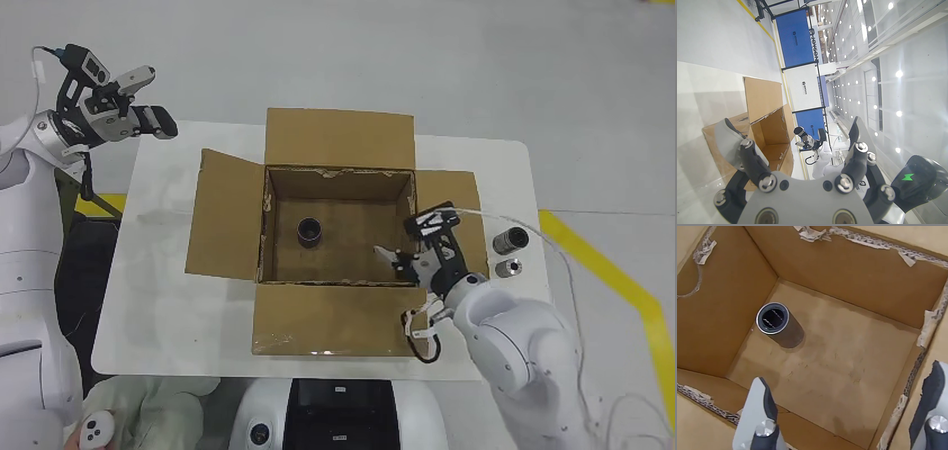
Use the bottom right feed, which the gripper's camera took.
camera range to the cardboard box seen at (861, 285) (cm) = 30.3
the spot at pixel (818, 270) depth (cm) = 32.9
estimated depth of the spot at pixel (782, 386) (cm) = 35.4
